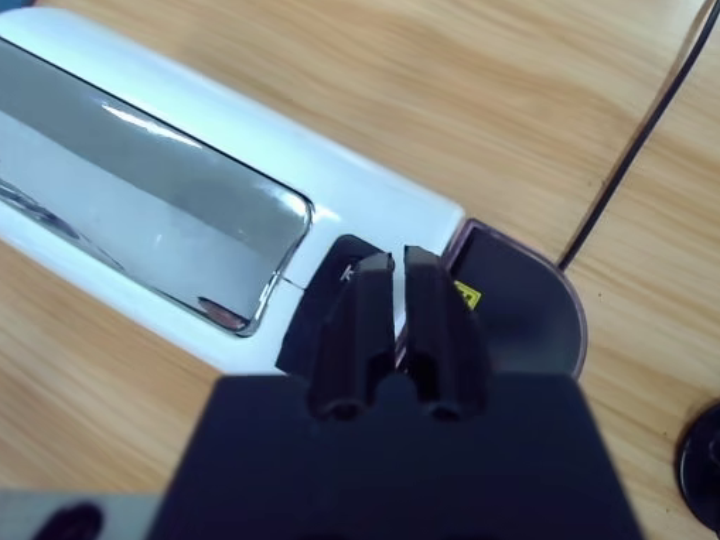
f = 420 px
> Now determine: the spot at 86,132 or the spot at 548,116, which is farther from the camera? Return JSON.
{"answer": "spot at 548,116"}
> What distance separates the spot at 300,30 from the spot at 548,116 in metres? Return JSON.
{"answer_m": 0.221}
> Give me the depth of the spot at 153,154. In metres, please. Return JSON.
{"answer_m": 0.141}
> which is nearer, the spot at 300,30 or the spot at 14,92
Return JSON.
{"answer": "spot at 14,92"}
> How far into the scene is the spot at 321,184, counting from the camera in metres? Return JSON.
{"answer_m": 0.141}
> What's the camera's distance to the spot at 10,89 in metres? Return JSON.
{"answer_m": 0.148}
> how far the spot at 86,132 from the spot at 10,89
In metres, please. Return JSON.
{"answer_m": 0.033}
